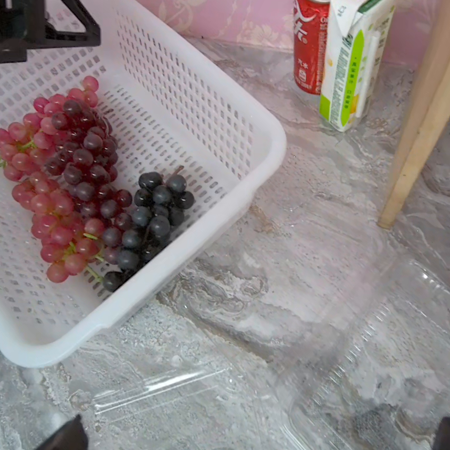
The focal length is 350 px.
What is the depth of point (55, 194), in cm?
36.6
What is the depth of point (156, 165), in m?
0.423
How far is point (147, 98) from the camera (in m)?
0.461
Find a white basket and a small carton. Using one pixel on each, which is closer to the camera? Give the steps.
White basket: at (186, 118), depth ≈ 41.1 cm
Small carton: at (360, 13), depth ≈ 29.1 cm
Comparison: 29.1 < 41.1
Closer: small carton
